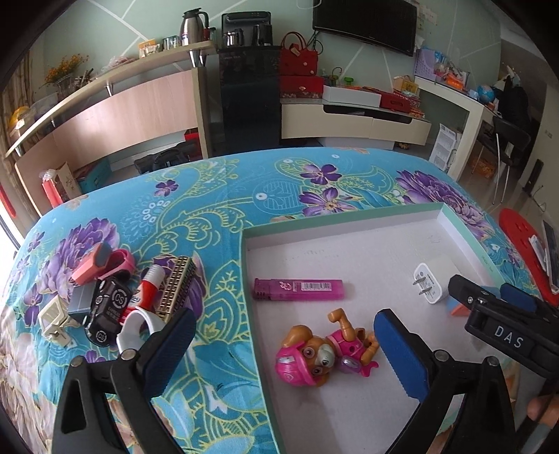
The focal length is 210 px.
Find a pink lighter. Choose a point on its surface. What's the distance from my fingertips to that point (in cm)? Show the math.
Where the fingertips would meet: at (283, 302), depth ≈ 13.1 cm
Pink lighter: at (266, 289), depth ≈ 18.3 cm
Ahead = object depth − fingertip depth = 18.3 − 13.1 = 5.2 cm
Right of the fingertips ≈ -1.4 cm
Down from the fingertips ≈ 0.2 cm
Straight-line distance = √(ahead² + right² + down²) = √(5.2² + (-1.4)² + 0.2²) = 5.4 cm
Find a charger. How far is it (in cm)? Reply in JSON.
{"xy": [432, 276], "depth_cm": 17.1}
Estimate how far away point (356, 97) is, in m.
1.110
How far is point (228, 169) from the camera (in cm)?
32.3
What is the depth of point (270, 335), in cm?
16.5
